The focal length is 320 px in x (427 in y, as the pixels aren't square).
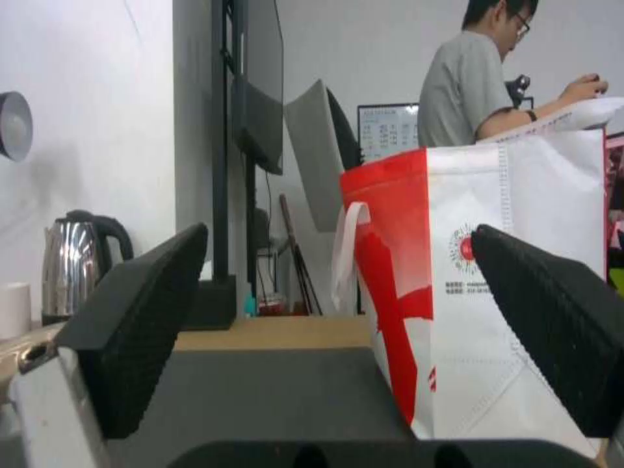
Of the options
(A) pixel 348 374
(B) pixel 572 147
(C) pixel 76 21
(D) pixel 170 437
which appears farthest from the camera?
(C) pixel 76 21

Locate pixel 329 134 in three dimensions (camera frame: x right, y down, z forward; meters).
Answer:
(0.074, -0.421, 1.739)

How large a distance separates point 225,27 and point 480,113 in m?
0.832

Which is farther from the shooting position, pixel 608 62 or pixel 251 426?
pixel 608 62

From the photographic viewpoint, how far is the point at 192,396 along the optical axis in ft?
1.670

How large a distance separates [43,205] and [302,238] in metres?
2.296

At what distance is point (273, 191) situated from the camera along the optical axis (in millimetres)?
3071

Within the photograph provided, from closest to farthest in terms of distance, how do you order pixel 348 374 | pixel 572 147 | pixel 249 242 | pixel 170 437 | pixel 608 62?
pixel 572 147, pixel 170 437, pixel 348 374, pixel 249 242, pixel 608 62

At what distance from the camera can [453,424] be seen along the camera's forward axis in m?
0.369

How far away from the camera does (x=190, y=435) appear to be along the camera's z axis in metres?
0.417

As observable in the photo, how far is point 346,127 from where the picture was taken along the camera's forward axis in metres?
1.924

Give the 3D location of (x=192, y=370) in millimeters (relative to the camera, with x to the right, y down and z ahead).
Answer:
(-236, 193, 591)

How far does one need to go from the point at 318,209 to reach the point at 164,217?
127.8cm

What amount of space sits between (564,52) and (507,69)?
0.479 meters

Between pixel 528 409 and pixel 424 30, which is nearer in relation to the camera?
pixel 528 409

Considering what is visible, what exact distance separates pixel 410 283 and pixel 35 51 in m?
1.129

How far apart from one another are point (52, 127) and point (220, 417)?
34.18 inches

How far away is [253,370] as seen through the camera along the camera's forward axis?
592 mm

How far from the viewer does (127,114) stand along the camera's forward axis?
88.5cm

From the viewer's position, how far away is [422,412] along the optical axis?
37.9 cm

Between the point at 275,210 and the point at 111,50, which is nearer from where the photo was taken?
the point at 111,50

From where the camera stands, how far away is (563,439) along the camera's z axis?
355 millimetres

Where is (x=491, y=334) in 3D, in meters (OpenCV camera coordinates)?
(0.204, 0.087, 0.365)
